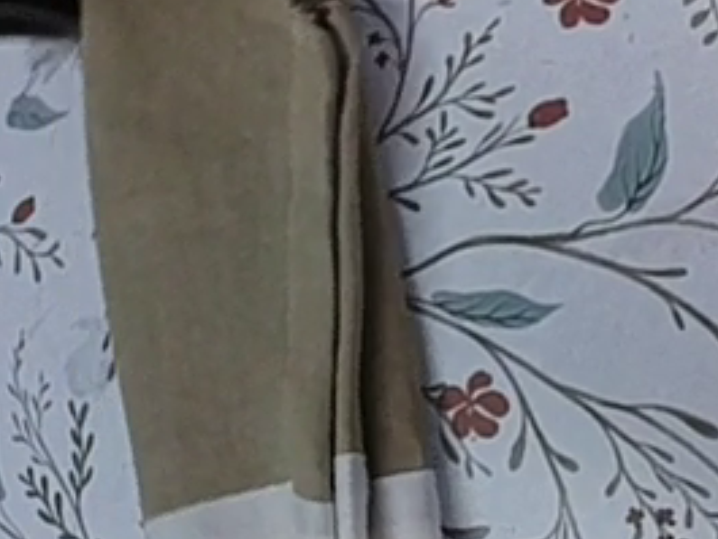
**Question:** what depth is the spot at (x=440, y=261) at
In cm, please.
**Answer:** 20.7

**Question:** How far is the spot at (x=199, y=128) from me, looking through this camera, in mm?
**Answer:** 235

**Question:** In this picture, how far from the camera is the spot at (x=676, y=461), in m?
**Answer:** 0.173

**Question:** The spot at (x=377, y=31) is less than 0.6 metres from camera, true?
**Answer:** Yes

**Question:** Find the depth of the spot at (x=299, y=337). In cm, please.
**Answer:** 21.2

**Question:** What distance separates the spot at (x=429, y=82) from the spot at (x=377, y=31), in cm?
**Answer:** 2.2

